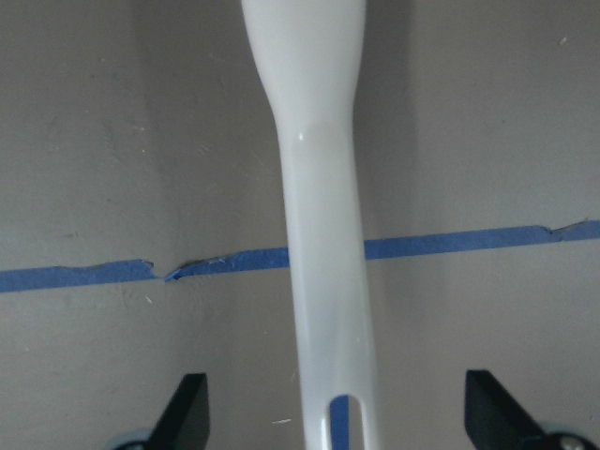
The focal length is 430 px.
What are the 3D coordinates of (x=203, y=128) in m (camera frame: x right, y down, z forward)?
(-0.043, -0.039, 0.183)

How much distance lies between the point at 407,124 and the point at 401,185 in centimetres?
2.7

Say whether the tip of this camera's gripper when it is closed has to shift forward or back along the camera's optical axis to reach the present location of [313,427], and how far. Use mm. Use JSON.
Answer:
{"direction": "back", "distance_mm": 29}

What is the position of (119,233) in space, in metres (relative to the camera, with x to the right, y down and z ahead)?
(-0.082, 0.005, 0.190)

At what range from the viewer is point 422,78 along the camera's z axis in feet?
0.616

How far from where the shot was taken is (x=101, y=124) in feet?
0.583

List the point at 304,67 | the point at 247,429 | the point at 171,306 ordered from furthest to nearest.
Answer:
1. the point at 247,429
2. the point at 171,306
3. the point at 304,67

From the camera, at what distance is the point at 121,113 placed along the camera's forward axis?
0.582ft

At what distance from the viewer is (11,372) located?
202 millimetres

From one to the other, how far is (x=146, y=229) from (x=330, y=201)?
0.097m

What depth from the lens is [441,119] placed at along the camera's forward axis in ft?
0.635

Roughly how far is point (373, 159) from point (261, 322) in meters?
0.093

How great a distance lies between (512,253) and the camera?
216 mm

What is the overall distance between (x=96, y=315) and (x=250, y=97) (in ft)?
0.399

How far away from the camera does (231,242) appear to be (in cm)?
19.7

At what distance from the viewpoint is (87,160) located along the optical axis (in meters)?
0.181

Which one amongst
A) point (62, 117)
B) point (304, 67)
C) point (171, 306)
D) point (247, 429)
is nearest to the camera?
point (304, 67)

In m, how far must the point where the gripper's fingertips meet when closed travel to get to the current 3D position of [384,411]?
0.088

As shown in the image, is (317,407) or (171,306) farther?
(171,306)

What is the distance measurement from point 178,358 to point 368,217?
4.47 inches

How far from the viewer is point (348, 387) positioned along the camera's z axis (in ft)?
0.440

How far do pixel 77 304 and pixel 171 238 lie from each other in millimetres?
53

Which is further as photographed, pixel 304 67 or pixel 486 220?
pixel 486 220

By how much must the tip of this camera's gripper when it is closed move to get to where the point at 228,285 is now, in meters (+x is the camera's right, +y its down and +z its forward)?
(-0.047, -0.030, 0.042)

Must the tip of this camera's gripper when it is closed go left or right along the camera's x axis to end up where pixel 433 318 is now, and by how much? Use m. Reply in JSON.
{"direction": "right", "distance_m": 0.054}

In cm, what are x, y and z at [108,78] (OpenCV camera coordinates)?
(-7.9, -5.8, 17.3)
